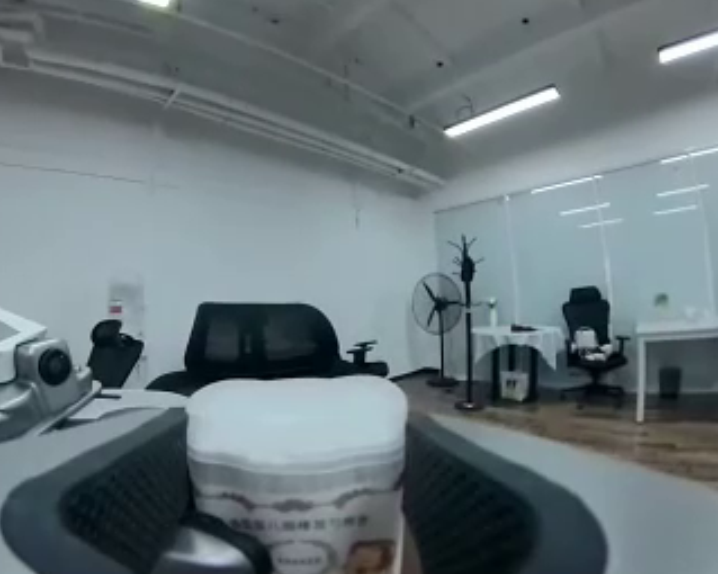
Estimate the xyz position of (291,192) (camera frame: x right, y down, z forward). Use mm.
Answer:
(-699, -1000, 3437)

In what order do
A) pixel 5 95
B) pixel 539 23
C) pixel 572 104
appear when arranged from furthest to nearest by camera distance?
pixel 572 104, pixel 539 23, pixel 5 95

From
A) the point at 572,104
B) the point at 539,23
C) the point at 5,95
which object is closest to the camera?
the point at 5,95

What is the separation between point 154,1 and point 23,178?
1657mm

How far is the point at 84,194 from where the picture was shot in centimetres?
202.0

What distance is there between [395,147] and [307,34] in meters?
1.866

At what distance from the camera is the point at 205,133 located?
276.9 centimetres

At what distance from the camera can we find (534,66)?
10.686 feet

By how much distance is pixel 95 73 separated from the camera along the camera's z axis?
1.721 meters

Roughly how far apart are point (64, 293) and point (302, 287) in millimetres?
2191

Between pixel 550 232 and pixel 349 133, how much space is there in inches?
102.53

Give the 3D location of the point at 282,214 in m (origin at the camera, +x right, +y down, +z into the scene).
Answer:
(-0.770, -0.733, 3.331)

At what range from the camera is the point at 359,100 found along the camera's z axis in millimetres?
3559

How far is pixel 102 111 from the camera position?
208.7 cm

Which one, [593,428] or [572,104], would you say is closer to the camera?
[593,428]

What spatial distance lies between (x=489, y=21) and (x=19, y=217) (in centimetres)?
453.4

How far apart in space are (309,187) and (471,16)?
2458 mm

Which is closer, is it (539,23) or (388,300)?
(539,23)

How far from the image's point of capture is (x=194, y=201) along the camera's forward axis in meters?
2.687

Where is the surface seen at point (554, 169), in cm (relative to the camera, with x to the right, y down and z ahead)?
(237.0, -132.5, 373.3)

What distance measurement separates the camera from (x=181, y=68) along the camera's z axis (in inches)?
89.04

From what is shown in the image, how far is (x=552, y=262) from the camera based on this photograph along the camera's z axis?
379.4 cm

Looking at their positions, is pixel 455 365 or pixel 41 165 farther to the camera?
pixel 455 365
